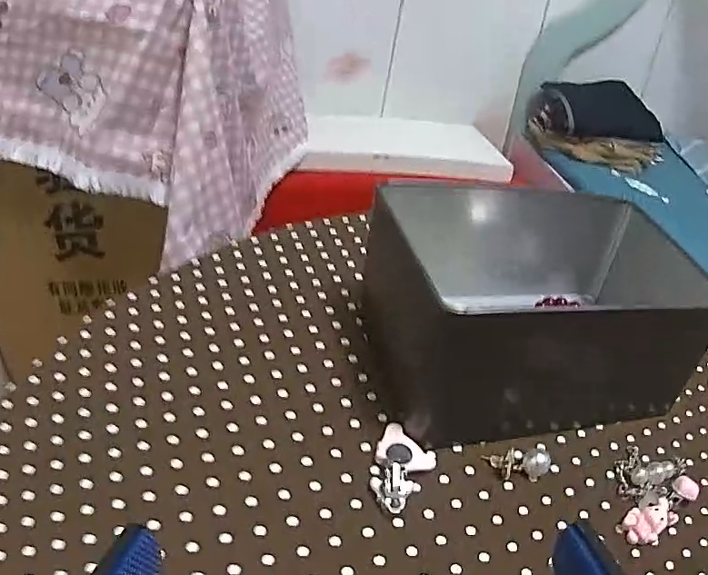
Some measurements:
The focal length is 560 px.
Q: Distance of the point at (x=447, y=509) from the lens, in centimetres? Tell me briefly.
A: The point at (x=447, y=509) lies at roughly 19.1 cm from the camera.
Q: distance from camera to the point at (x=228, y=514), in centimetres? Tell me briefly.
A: The estimated depth of the point at (x=228, y=514) from the camera is 18.0 cm.
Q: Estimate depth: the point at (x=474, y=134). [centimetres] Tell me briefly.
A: Seen from the camera, the point at (x=474, y=134) lies at a depth of 151.6 cm.
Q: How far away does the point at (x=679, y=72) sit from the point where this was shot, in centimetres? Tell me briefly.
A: From the lens, the point at (x=679, y=72) is about 151.4 cm away.
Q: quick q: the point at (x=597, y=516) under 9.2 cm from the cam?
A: No.
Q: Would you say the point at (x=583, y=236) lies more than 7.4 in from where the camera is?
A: Yes.
